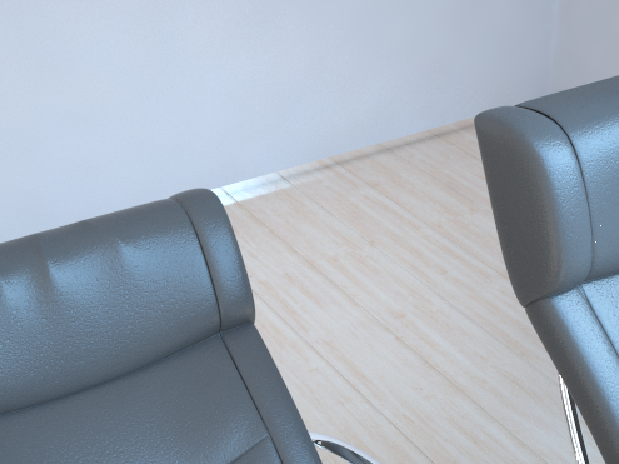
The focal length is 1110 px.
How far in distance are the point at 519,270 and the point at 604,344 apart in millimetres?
180

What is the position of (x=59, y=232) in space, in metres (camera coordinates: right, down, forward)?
(-0.47, 0.00, 2.11)

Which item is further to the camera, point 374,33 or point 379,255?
point 374,33

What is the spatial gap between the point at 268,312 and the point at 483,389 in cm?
77

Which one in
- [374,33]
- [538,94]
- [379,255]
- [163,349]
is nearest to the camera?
[163,349]

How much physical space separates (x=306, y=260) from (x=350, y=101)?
0.87 m

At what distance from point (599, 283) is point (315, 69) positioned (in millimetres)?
2601

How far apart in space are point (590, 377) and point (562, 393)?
4.3 inches

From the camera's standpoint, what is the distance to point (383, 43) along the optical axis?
14.5ft

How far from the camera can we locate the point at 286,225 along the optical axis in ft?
13.4

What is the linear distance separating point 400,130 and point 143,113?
3.85 ft

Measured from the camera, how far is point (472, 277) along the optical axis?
3730mm

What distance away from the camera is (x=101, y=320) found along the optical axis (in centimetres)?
207

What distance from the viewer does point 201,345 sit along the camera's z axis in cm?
217

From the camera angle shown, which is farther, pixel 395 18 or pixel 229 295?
pixel 395 18

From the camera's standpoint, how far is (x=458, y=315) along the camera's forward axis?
139 inches

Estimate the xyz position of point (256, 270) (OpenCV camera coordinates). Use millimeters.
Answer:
(-180, 133, 3815)

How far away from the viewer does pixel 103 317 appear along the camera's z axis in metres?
2.08

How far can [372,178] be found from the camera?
442 cm

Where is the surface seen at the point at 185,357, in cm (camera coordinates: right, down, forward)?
(-24, 24, 215)

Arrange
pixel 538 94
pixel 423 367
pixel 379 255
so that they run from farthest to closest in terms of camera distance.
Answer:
pixel 538 94 → pixel 379 255 → pixel 423 367

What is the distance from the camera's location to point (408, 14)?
442 centimetres

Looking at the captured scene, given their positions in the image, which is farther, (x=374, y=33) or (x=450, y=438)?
(x=374, y=33)
